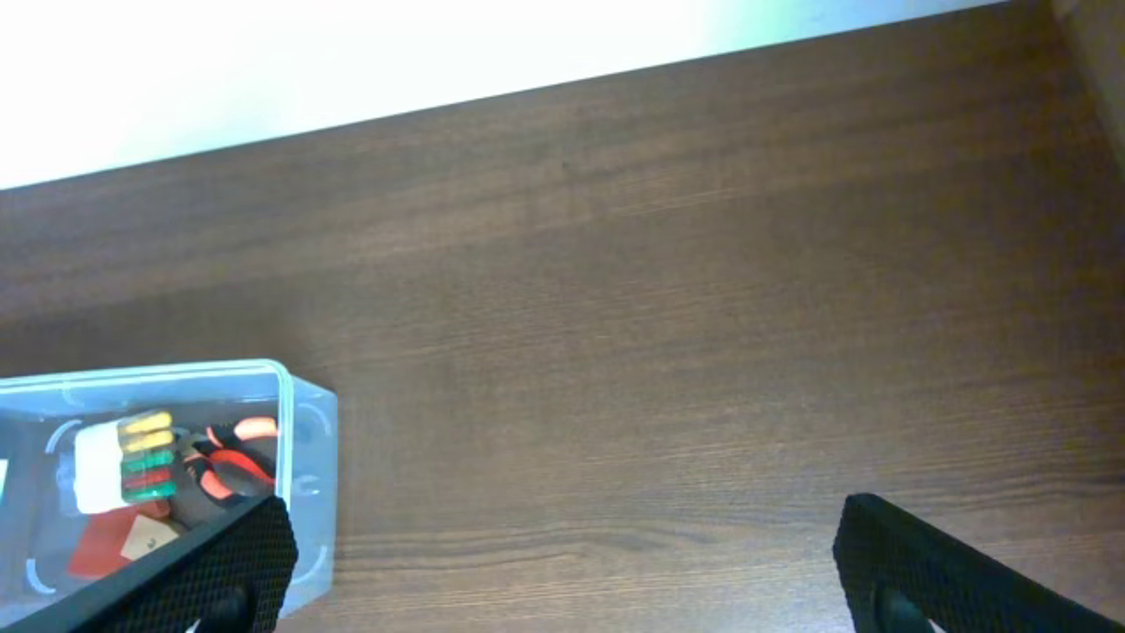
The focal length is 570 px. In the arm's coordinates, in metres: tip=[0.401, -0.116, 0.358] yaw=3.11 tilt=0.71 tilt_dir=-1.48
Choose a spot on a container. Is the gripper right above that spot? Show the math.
Container: pixel (232, 389)
Going straight down, the gripper lands at: (608, 487)
Error right in the picture ≈ -0.298 m
Error up in the picture ≈ 0.073 m
Picture right, in the arm's axes = (cos(yaw), sin(yaw)) = (cos(3.11), sin(3.11)) = (-1.000, 0.032)
Picture up, in the arm's axes = (-sin(yaw), cos(yaw)) = (-0.032, -1.000)
Move = error right × picture right + error up × picture up = -0.298 × (-1.000, 0.032) + 0.073 × (-0.032, -1.000) = (0.296, -0.083) m
Target = tip + move = (0.401, -0.116) + (0.296, -0.083) = (0.697, -0.199) m
Length of the move = √(0.296² + (-0.083)²) = 0.307 m
Lined up (within 0.02 m)? 0.307 ≥ 0.02, so no
